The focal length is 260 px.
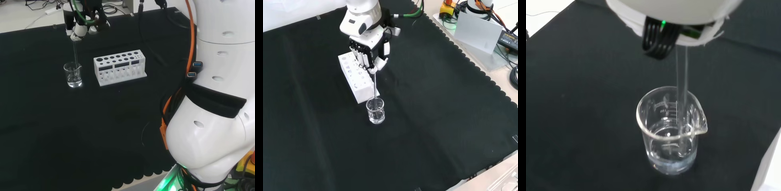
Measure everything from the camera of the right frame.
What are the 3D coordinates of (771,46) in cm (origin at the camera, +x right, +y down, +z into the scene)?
(20.1, -8.3, 45.3)

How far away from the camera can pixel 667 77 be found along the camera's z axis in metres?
0.428

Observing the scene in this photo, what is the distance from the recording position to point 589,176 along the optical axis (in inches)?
13.10

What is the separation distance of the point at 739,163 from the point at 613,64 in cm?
25.6

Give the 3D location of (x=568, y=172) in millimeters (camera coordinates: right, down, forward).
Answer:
(-108, 98, 338)

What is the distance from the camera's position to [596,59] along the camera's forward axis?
0.466 m

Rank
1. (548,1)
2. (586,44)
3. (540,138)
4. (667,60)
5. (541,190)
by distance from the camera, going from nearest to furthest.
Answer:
(541,190), (540,138), (667,60), (586,44), (548,1)

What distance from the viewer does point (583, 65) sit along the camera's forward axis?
1.509 ft

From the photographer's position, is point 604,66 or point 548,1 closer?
point 604,66

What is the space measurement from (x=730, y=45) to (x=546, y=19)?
5.079ft

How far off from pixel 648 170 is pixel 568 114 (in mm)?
152

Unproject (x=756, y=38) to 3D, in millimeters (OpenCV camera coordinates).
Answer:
(181, -100, 469)

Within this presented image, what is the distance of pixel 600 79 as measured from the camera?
17.12 inches

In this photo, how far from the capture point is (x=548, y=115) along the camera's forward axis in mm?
397

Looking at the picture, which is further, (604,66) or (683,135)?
(604,66)

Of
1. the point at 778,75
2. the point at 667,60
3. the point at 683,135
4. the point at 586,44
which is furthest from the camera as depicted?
the point at 586,44

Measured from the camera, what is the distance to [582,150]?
35.6 cm

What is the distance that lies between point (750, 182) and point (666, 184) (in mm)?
98

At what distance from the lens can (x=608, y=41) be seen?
19.45 inches

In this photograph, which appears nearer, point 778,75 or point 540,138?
point 540,138

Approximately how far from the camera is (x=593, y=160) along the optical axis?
0.346 meters

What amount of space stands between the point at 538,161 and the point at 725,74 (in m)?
0.301

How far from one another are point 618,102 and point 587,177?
11.8 centimetres
